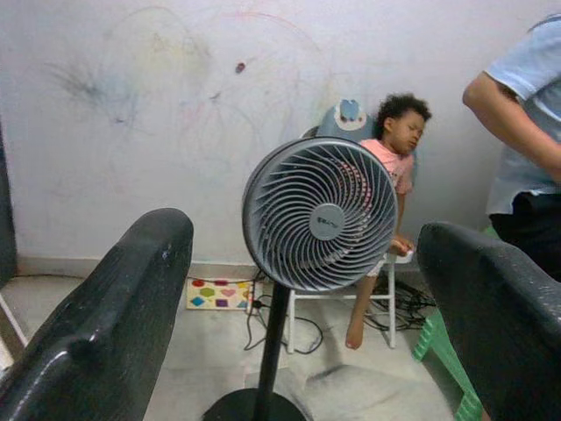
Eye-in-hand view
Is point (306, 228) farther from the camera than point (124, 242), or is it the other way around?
point (306, 228)
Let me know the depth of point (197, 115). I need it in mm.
roughly 1260 millimetres
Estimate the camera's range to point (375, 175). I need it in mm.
roughly 586 millimetres
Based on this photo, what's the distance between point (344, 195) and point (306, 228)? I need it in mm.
roughly 83 millimetres
